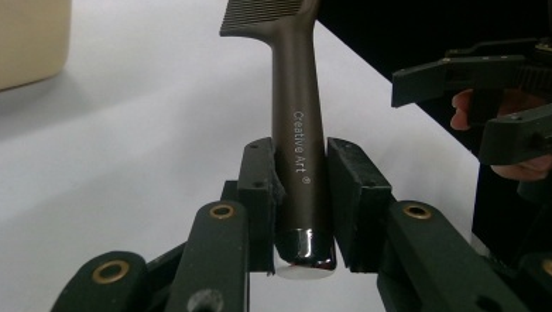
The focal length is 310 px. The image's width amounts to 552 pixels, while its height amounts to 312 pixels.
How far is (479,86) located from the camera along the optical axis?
0.213 m

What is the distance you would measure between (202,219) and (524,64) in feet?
0.766

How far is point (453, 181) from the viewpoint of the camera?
0.348 meters

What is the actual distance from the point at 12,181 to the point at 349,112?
283 millimetres

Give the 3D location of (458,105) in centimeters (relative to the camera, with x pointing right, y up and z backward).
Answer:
(13.5, 3.8, -23.0)

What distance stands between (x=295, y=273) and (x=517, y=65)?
212mm

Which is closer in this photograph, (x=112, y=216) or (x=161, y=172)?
(x=112, y=216)

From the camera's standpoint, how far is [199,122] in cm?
22.2

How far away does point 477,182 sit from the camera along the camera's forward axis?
14.92 inches

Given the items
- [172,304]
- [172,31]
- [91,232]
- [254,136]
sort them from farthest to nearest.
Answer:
[172,31]
[254,136]
[91,232]
[172,304]

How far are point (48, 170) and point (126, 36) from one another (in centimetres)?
13.3

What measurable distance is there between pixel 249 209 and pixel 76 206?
0.119 m

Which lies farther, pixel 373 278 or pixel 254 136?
pixel 254 136

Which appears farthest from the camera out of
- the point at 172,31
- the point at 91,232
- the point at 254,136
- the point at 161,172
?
the point at 172,31

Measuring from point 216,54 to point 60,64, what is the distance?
13.2 cm

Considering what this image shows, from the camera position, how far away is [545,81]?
0.194 meters

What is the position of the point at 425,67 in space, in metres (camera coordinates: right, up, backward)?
(0.102, 0.061, -0.212)

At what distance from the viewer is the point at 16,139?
15.4cm

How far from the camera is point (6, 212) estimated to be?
13.3 cm

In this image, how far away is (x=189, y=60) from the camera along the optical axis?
257 millimetres

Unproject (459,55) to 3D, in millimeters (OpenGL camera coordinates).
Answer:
(132, 72, -224)

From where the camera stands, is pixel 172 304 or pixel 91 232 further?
pixel 91 232

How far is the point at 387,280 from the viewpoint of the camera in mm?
73
